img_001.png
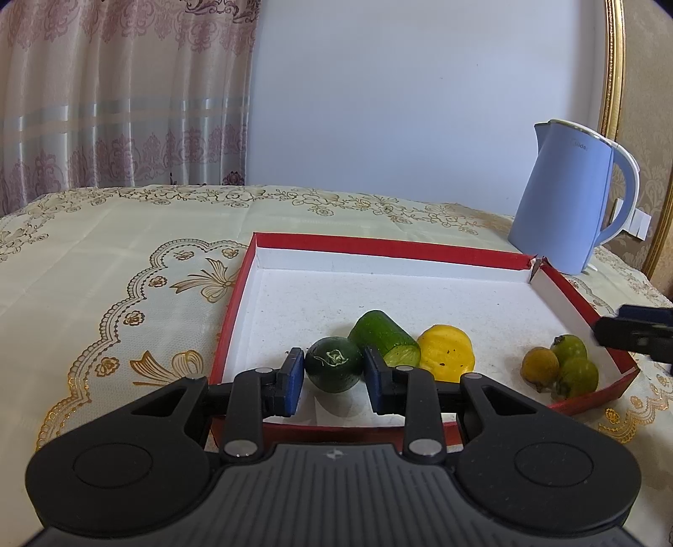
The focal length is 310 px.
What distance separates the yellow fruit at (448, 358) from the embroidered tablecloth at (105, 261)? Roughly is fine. about 32 cm
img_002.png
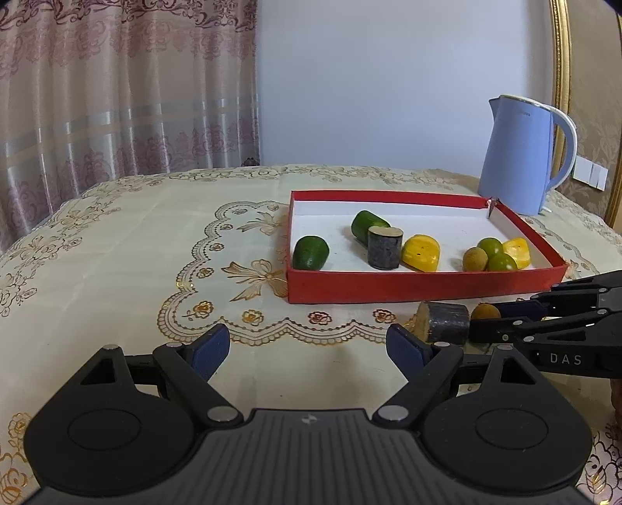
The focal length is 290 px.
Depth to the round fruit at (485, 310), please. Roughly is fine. about 19 cm
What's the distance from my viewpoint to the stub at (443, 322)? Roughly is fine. about 18 cm
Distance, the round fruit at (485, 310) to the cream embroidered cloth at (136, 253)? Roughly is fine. about 36 cm
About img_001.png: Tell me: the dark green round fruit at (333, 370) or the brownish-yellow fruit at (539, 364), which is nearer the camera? the dark green round fruit
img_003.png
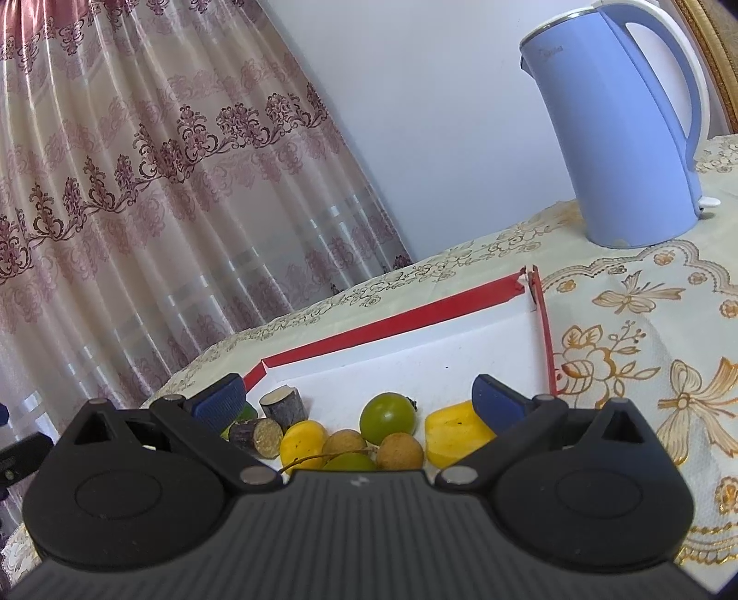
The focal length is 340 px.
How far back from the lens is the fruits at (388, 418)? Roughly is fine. about 19 cm
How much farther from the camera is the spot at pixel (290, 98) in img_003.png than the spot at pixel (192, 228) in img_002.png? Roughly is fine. 83 cm
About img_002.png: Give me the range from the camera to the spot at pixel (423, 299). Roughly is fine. about 24 cm
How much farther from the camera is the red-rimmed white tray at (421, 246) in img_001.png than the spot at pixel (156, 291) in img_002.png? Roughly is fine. 5 cm
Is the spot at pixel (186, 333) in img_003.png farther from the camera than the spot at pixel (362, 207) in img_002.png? yes
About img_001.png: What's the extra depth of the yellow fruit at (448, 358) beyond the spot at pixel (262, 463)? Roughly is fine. about 13 cm
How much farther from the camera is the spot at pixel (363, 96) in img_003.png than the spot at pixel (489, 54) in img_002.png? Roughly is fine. 40 cm
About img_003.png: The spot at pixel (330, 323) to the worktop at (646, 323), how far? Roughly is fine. about 42 cm
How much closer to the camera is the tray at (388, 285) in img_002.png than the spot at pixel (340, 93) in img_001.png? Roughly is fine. 74 cm
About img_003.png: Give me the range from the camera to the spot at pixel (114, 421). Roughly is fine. about 7 cm
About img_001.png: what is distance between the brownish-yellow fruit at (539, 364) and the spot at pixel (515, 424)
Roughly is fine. about 16 cm
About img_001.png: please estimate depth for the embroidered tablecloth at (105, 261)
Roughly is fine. about 26 cm
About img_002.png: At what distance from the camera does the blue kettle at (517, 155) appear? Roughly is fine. about 43 cm
